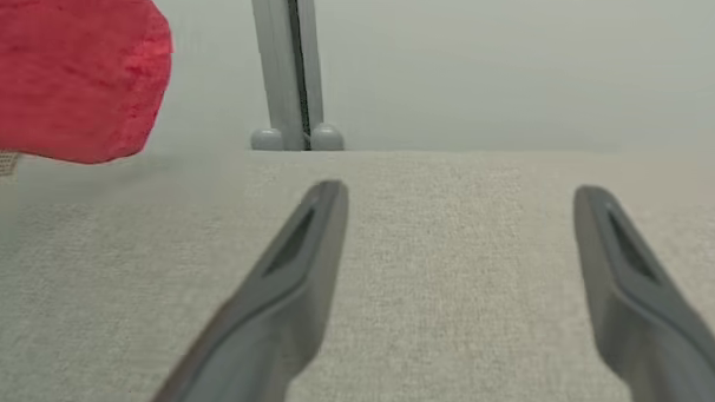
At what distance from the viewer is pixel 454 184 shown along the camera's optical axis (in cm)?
36.9

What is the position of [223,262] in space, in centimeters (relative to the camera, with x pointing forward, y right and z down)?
(30.5, -6.5, 3.0)

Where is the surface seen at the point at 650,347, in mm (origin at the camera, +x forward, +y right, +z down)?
(69, 37, 19)

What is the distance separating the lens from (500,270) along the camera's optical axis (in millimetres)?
285

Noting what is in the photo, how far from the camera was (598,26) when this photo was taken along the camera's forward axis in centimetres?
60.3

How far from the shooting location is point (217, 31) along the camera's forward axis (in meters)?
0.677

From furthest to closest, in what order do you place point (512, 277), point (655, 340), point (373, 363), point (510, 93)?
point (510, 93), point (512, 277), point (373, 363), point (655, 340)

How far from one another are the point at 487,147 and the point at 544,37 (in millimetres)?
157

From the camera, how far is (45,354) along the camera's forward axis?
0.261m

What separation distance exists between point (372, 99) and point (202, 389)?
645mm

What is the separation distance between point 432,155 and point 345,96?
0.996 feet

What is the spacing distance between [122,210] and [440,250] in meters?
0.183

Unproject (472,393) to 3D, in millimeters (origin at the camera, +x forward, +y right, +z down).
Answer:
(224, 45, 75)

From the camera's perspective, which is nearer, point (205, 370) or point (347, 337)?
point (205, 370)

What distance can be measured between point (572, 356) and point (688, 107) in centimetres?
53.5

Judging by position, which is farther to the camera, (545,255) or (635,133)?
(635,133)

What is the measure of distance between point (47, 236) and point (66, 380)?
0.114 meters

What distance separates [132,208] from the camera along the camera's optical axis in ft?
1.172

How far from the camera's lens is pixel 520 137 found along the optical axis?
69.4cm

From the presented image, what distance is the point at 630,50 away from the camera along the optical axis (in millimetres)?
610

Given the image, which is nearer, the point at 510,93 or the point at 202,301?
the point at 202,301

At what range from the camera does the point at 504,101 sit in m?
0.672

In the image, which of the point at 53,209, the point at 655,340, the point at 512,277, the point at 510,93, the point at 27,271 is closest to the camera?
the point at 655,340
